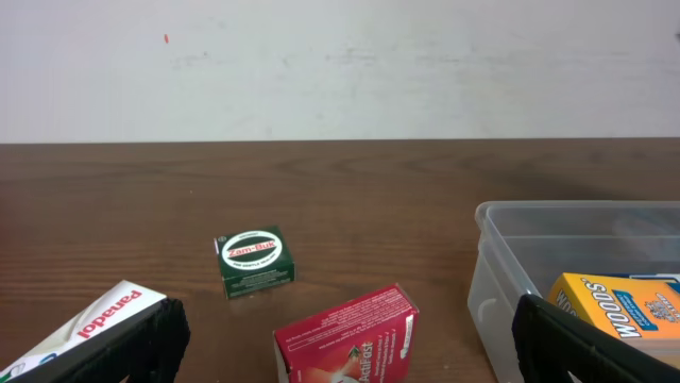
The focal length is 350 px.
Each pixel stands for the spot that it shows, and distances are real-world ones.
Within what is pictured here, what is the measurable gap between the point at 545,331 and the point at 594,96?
0.700 m

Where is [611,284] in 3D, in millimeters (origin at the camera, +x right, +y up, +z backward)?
(185, -64, -235)

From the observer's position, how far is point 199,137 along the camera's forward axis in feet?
1.962

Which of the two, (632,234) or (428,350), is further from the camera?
(632,234)

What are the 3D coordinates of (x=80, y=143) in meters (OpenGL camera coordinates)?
(-0.450, 0.084, -0.584)

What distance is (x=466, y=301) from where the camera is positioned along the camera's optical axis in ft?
1.022

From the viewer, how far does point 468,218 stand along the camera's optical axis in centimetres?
42.5

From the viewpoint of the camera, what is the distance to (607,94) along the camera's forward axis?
613 mm

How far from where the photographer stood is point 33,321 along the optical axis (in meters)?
0.281

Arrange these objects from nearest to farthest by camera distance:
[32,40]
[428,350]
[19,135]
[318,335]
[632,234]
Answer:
[318,335], [428,350], [632,234], [32,40], [19,135]

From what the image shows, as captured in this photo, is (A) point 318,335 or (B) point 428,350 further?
(B) point 428,350

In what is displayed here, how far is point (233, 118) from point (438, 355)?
0.484 meters

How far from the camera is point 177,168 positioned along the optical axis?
515 mm

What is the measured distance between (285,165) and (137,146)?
0.264m

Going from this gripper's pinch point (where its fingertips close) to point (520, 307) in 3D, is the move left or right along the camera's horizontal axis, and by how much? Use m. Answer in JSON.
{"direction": "right", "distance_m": 0.049}

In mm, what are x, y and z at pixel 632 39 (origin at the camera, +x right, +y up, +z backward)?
(482, 253, -568)

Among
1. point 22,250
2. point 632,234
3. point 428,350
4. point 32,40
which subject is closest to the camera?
point 428,350

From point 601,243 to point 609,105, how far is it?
0.467m

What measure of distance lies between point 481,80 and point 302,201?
0.377m

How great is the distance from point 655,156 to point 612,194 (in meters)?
0.205

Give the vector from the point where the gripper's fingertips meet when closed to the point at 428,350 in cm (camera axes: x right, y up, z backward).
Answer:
(6.8, -9.0, -17.4)

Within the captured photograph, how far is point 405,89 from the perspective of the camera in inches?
22.92

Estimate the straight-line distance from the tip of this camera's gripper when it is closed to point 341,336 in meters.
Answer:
0.114

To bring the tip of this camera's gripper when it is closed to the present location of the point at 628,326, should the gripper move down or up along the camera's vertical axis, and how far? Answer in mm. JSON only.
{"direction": "down", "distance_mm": 47}

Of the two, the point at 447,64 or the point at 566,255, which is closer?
the point at 566,255

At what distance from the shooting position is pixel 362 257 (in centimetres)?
35.9

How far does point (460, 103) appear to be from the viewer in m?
0.603
